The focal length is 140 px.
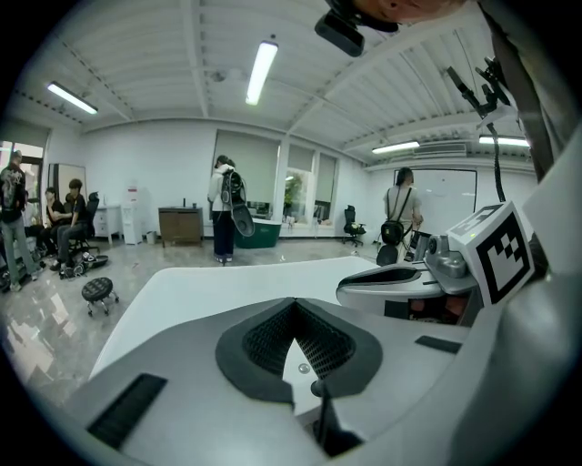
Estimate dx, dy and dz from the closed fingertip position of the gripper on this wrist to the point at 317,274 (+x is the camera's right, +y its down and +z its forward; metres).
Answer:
(0.150, 0.214, 0.713)

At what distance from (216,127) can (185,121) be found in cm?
74.6

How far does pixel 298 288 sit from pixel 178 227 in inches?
103.50

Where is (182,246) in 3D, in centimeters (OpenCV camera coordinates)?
(-211.9, 28.9, 223.5)

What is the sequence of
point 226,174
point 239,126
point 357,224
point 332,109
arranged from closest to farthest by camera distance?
1. point 226,174
2. point 332,109
3. point 239,126
4. point 357,224

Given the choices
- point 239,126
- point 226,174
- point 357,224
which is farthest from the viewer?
point 357,224

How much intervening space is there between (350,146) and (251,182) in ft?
9.272

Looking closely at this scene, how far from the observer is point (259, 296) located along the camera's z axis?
1.921 ft

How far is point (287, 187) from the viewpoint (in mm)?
3514

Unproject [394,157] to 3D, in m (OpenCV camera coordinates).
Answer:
(3.052, -2.228, 3.278)

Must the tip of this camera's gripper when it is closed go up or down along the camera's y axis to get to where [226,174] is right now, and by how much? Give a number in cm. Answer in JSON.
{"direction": "up", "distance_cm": 79.3}

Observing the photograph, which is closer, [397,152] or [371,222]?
[397,152]

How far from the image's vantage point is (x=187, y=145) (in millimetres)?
2285

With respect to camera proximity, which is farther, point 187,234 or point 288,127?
point 288,127

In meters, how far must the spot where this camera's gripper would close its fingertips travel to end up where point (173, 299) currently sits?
0.644

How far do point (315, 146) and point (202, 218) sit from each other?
133.60 inches

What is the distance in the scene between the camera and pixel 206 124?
2328 millimetres

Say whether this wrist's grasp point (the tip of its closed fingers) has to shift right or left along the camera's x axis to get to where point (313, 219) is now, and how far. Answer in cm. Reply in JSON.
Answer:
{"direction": "right", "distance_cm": 59.6}

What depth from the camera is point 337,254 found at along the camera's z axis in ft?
10.034

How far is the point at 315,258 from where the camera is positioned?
2671 millimetres

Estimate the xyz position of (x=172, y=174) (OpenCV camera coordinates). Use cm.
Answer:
(-258.6, -122.9, 228.6)

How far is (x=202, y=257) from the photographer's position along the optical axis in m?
2.014

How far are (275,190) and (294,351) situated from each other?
3414mm

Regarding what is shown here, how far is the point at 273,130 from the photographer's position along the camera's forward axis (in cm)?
298.5

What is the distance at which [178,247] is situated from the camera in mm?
2169

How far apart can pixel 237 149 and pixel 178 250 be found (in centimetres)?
252.4

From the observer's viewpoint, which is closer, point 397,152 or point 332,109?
point 332,109
